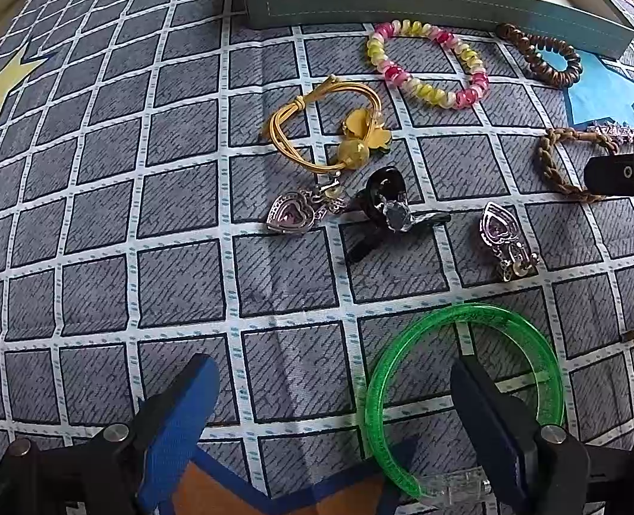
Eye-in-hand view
The distance from the camera to the empty teal box @ (x=424, y=4) comes out to 0.17 m.
The distance from the camera to the checked cloth @ (x=91, y=212) comes out to 0.15 m.
The distance from the camera to the crystal @ (x=388, y=212) comes out to 0.13 m.
The distance from the camera to the surface at (x=411, y=321) comes out to 0.13 m.
The distance from the camera to the surface at (x=162, y=156) comes out to 0.16 m.
The distance from the camera to the surface at (x=222, y=370) comes out to 0.13 m.
